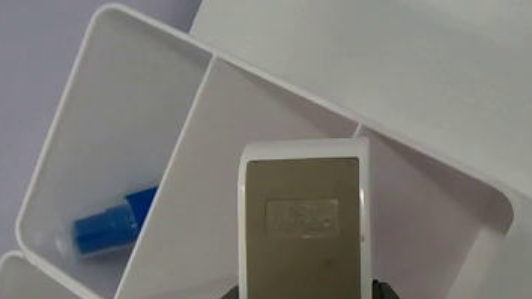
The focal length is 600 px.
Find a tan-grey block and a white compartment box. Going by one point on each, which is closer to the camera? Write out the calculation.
Tan-grey block: pixel (304, 292), depth ≈ 12.0 cm
White compartment box: pixel (206, 84), depth ≈ 19.1 cm
Depths: 12.0 < 19.1
Answer: tan-grey block
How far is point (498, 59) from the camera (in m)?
0.252
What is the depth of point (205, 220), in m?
0.213
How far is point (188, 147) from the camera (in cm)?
19.7
